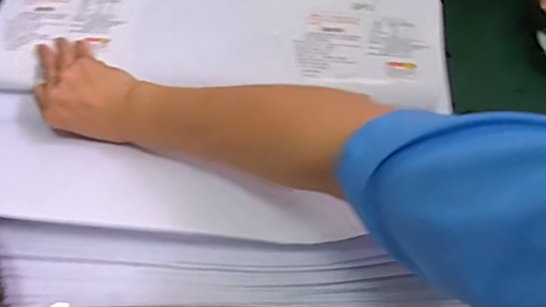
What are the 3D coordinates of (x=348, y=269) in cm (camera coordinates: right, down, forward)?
(6.5, 10.0, 43.7)

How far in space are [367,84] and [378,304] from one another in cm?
21.5

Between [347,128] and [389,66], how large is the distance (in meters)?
0.17

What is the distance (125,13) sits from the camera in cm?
57.6

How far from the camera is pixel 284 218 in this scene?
0.45m

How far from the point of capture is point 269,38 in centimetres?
54.7

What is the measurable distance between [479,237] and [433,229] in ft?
0.11

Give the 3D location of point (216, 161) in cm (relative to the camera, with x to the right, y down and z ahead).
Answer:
(-4.8, 0.8, 44.8)

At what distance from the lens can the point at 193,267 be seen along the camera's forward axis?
18.25 inches

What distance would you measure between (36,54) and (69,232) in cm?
19.9

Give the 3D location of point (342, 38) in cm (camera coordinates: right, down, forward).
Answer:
(7.3, -11.7, 54.9)

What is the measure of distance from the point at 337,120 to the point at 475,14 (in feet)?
3.66

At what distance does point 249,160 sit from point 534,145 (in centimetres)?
23.0

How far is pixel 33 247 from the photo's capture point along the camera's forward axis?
1.558 feet

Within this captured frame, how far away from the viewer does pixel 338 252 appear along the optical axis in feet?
1.44

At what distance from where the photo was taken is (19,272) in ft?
1.53

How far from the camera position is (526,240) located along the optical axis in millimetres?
221

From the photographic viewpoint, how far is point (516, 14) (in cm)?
136.0

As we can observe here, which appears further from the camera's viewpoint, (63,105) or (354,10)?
(354,10)
